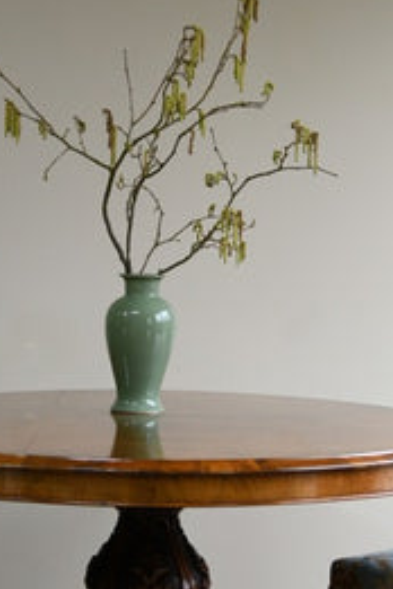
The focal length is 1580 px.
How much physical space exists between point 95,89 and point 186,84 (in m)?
0.23

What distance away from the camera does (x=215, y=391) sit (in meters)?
3.94

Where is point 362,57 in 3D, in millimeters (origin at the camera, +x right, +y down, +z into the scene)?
(423, -605, 4027)

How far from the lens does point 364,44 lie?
4.03 m

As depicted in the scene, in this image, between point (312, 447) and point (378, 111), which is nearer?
point (312, 447)

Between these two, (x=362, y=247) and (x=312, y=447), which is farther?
(x=362, y=247)

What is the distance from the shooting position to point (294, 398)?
3.61m

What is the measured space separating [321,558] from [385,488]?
1345mm

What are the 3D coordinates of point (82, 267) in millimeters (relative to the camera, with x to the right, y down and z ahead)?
(-288, -68, 3988)

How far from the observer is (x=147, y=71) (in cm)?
399

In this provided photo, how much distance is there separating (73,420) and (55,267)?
103 centimetres

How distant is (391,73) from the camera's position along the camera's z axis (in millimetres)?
4033

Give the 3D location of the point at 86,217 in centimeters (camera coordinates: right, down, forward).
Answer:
(-28, -19, 399)

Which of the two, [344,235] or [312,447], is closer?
[312,447]

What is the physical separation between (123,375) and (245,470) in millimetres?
646

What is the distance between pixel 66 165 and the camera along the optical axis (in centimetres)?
399

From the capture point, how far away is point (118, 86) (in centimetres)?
399

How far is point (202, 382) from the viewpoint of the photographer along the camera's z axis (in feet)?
13.2

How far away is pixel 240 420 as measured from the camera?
312 cm

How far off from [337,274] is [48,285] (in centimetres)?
73

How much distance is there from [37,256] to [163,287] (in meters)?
0.33
